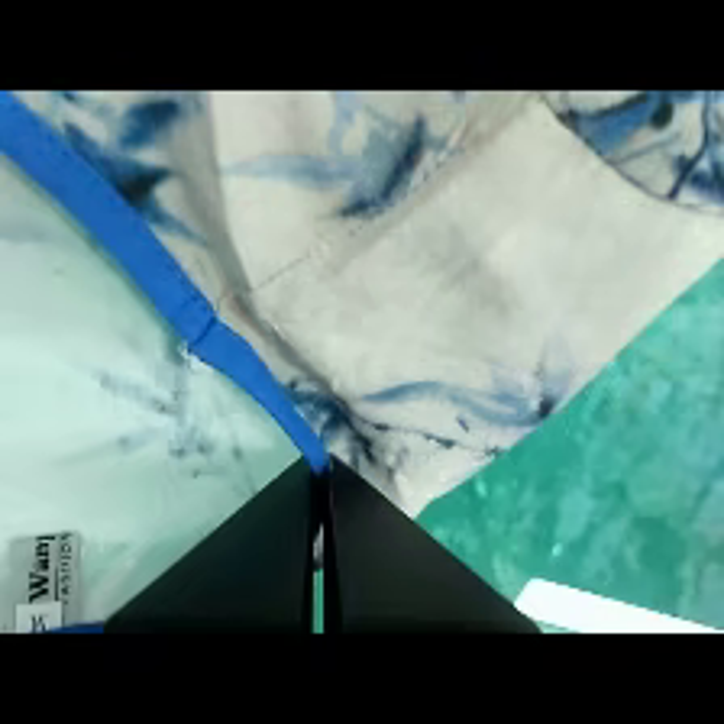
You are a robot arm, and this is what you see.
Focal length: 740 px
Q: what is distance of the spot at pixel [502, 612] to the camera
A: About 9.6 cm.
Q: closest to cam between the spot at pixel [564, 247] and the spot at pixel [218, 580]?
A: The spot at pixel [218, 580].
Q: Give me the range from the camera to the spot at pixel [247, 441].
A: About 16.1 cm.
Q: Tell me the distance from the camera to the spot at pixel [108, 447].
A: About 15.6 cm.
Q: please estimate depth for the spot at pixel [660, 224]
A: About 13.9 cm.
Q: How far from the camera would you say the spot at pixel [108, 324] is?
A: About 14.2 cm.
